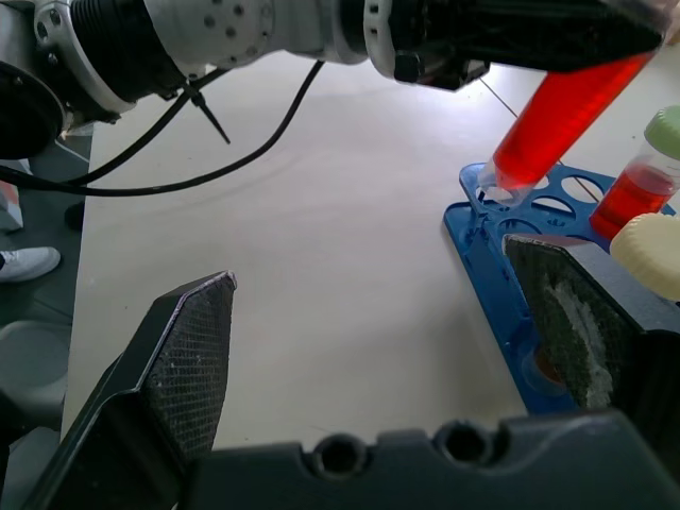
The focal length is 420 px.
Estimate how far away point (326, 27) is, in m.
0.19
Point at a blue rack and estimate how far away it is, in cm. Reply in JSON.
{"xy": [478, 223], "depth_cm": 28.0}
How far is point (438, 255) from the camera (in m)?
0.31
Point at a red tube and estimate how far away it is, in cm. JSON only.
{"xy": [570, 100], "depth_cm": 17.6}
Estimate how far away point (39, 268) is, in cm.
104.6
